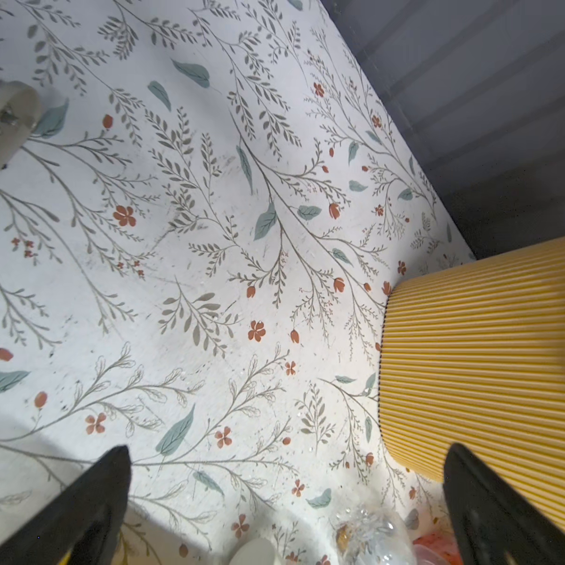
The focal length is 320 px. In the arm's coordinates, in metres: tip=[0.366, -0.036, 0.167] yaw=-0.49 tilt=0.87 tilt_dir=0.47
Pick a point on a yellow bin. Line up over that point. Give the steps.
Yellow bin: at (481, 369)
Spot straight below the gripper: (158, 405)
Gap right in the picture ≈ 0.217 m
Gap up in the picture ≈ 0.018 m
Picture right, in the arm's axes = (cos(yaw), sin(yaw)) = (cos(-0.49), sin(-0.49)) = (0.882, -0.471)
Picture up, in the arm's axes = (-sin(yaw), cos(yaw)) = (0.471, 0.882)
Move = gap right * picture right + gap up * picture up = 0.217 * (0.882, -0.471) + 0.018 * (0.471, 0.882) = (0.200, -0.086) m
Target = tip + move = (0.366, -0.036) + (0.200, -0.086) = (0.566, -0.122) m
Length of the move = sqrt(0.200^2 + (-0.086)^2) = 0.218 m
Lined up already (within 0.02 m)? 0.218 >= 0.02, so no
